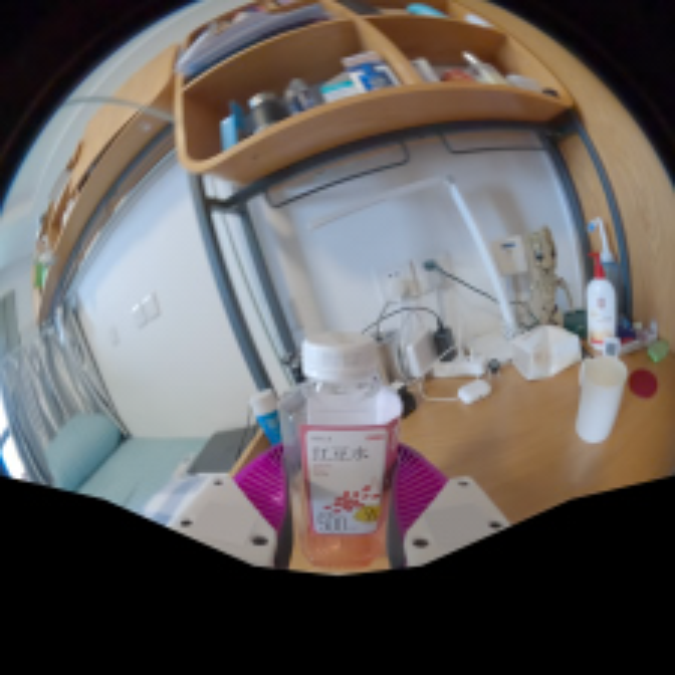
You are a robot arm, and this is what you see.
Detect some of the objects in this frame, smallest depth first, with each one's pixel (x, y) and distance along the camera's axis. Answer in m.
white tissue pack: [546, 351], 0.353 m
wooden figurine: [540, 245], 0.355 m
white computer mouse: [477, 390], 0.394 m
blue bottle: [263, 405], 0.400 m

